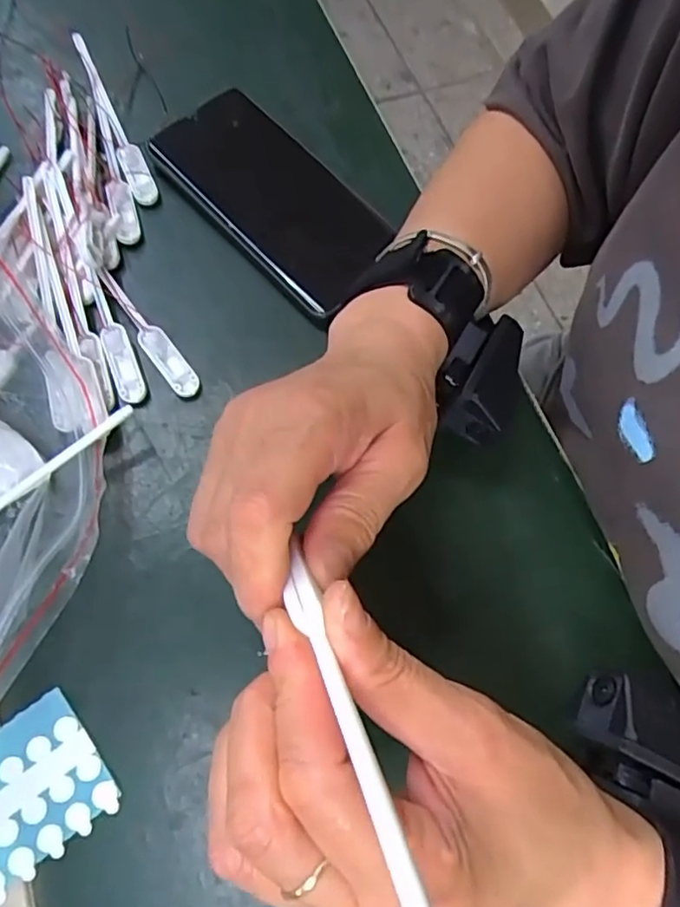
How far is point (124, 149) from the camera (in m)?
0.396
